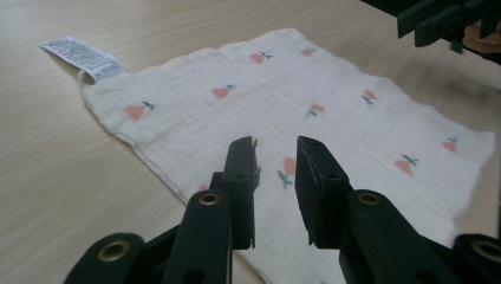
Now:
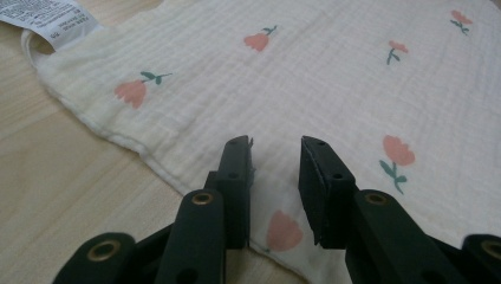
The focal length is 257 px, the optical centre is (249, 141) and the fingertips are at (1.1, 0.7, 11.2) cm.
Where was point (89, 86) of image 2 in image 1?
[110, 105]
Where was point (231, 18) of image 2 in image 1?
[208, 76]
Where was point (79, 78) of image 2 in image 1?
[106, 100]
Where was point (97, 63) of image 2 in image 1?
[117, 93]
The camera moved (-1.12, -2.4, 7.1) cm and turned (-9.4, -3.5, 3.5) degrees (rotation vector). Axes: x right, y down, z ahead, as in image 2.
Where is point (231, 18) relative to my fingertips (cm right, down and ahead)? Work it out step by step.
Same point in image 1: (208, 76)
Lens distortion: small, but the shift is too small to rely on once the turn is undone
Depth by eye ~ 17.1 cm
Right of the camera = (x - centre x) * depth / focal length = (231 - 249) * 17.1 / 257 = -1.2 cm
Down from the camera = (y - centre y) * depth / focal length = (18 - 141) * 17.1 / 257 = -8.2 cm
From the fingertips = (right, down, depth) - fingertips = (-1.2, -8.2, 17.1) - (1.1, 0.7, 11.2) = (-2.3, -8.9, 5.9) cm
Between the fingers? no
